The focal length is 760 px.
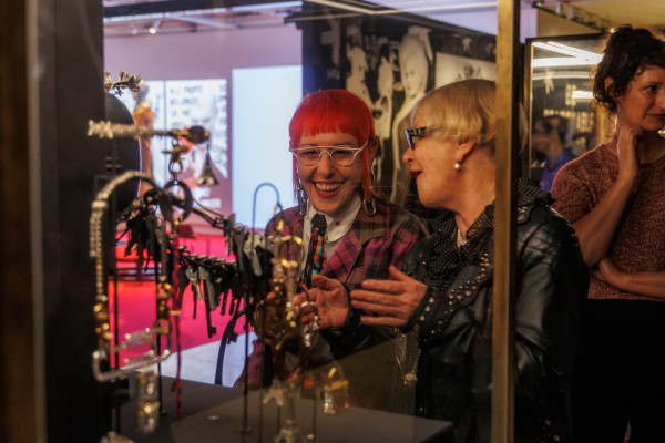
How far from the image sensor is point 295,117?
1.11m

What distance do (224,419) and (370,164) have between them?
1.39 ft

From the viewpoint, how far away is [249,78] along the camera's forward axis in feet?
3.51

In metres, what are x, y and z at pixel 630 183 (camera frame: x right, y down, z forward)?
(0.62, -0.08, 1.58)

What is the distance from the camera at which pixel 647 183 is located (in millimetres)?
1574

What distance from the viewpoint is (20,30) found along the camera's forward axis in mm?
1028

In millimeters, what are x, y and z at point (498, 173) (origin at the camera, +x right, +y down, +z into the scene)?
(249, -72, 1135)

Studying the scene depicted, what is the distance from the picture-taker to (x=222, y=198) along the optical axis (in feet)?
3.40

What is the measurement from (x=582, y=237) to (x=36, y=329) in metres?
1.05

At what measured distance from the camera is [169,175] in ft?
3.33

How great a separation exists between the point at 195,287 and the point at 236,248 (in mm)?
83

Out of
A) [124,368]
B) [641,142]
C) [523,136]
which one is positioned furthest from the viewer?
[641,142]

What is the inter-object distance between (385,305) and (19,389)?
536 millimetres

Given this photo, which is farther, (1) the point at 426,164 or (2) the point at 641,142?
(2) the point at 641,142

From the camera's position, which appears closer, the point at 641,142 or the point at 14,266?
the point at 14,266

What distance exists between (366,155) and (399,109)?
9 cm

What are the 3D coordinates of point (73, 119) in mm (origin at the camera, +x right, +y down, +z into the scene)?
(-355, -141, 1038)

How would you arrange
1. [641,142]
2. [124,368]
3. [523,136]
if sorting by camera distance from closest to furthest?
[124,368], [523,136], [641,142]

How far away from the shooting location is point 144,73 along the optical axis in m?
1.09

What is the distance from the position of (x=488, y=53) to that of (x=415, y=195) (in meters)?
0.24

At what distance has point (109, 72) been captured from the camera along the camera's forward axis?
3.53ft

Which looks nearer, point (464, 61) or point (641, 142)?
point (464, 61)

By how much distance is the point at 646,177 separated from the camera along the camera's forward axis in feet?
5.16
